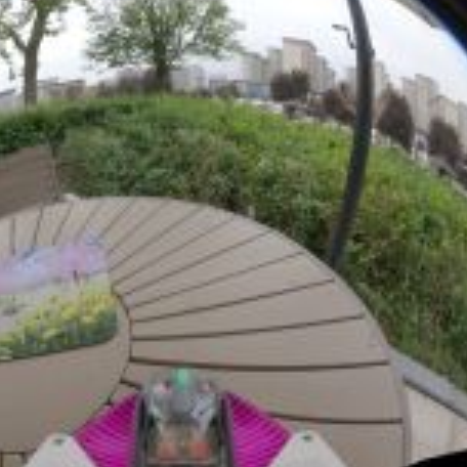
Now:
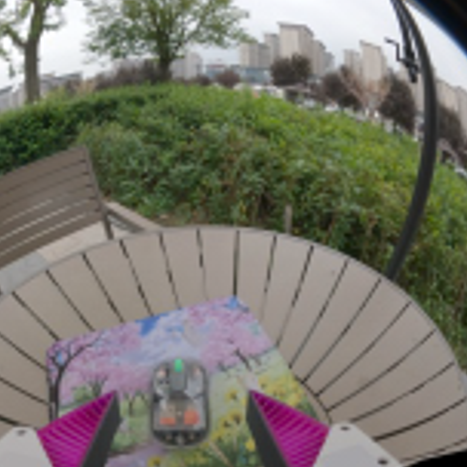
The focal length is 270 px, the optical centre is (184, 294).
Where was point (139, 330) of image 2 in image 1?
[19, 258]
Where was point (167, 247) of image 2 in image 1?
[72, 210]
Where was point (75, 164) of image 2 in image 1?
[39, 158]
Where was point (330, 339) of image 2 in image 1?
[171, 269]
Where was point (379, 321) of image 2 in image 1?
[245, 261]
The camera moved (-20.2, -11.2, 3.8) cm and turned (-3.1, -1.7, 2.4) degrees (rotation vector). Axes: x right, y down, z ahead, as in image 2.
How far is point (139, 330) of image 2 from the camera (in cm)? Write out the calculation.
In image 1: (19, 258)
Lens distortion: too large to triangulate
Estimated depth: about 33.8 cm
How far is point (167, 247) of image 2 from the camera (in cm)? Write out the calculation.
In image 1: (72, 210)
Lens distortion: too large to triangulate
Estimated depth: about 47.9 cm
